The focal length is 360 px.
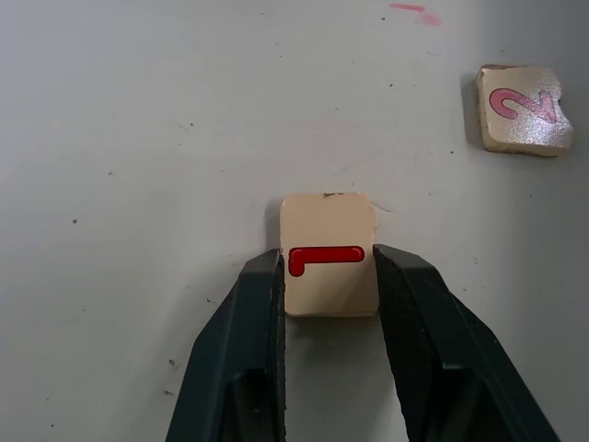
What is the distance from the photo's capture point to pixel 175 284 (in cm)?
10.0

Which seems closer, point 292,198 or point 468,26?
point 292,198

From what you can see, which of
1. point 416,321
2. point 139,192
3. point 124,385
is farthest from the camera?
point 139,192

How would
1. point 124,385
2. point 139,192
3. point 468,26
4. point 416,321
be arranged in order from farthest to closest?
point 468,26
point 139,192
point 124,385
point 416,321

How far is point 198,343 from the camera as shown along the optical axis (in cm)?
6.6

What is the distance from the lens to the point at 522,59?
134mm

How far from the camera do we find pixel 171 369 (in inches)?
3.56

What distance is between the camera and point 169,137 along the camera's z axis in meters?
0.121

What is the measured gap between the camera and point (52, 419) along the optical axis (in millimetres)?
86

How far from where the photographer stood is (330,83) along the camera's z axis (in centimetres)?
13.0

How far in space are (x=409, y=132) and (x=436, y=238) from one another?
0.038 metres

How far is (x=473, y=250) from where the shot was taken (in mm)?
103

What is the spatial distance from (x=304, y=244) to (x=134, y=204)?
5.4cm

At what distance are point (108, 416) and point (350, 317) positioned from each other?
0.064 metres

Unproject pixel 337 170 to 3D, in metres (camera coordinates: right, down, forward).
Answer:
(0.013, -0.016, 0.115)

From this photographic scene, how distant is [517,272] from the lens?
0.100m

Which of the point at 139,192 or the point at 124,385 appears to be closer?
the point at 124,385

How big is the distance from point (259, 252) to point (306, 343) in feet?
0.092

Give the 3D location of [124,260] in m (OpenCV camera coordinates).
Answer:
(-0.049, 0.011, 0.103)

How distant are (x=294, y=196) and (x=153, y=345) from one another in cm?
5.5

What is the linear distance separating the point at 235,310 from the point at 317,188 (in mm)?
54

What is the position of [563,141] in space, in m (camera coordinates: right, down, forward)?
(0.086, -0.025, 0.115)

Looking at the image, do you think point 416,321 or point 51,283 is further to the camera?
point 51,283
